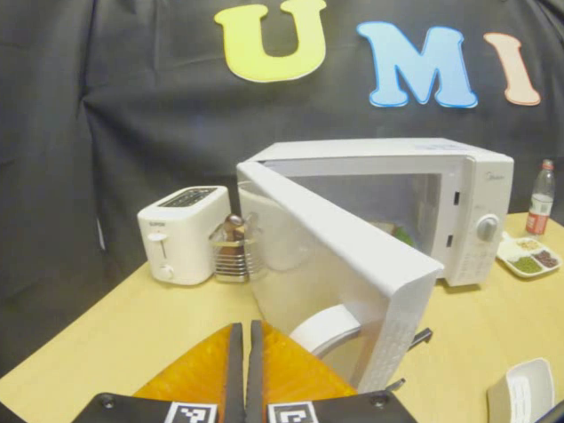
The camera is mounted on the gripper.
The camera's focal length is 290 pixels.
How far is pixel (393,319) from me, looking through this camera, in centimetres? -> Estimated at 11.4 centimetres.
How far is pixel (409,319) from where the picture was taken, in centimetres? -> Roughly 11.9 centimetres from the viewpoint.
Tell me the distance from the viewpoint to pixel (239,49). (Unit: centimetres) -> 72.2 centimetres.
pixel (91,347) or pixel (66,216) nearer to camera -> Pixel (91,347) is nearer.
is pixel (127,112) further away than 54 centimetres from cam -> yep
